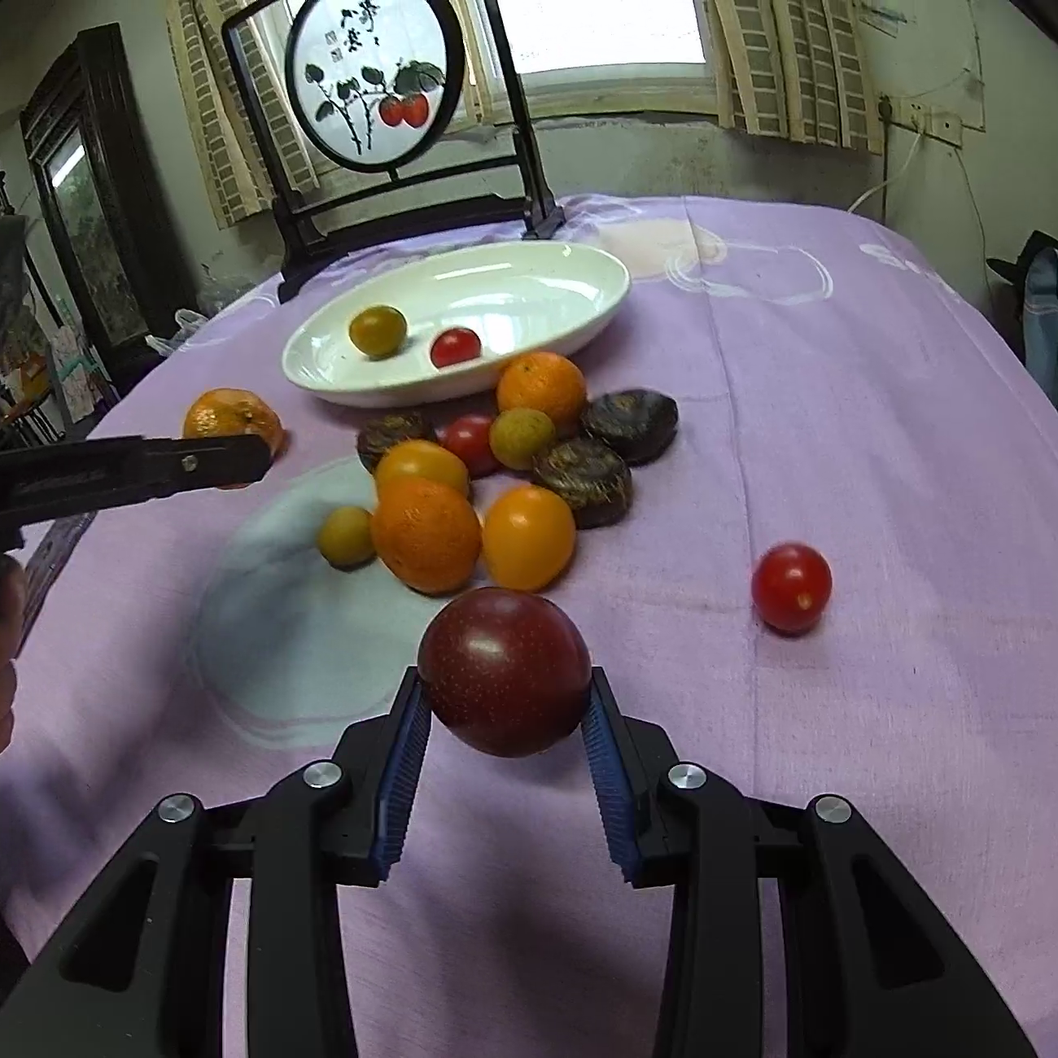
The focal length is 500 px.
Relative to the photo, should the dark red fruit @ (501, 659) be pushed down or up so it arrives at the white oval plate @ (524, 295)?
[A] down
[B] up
B
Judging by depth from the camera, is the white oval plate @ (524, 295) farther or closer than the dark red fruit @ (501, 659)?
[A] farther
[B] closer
A
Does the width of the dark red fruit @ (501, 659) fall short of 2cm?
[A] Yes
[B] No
B
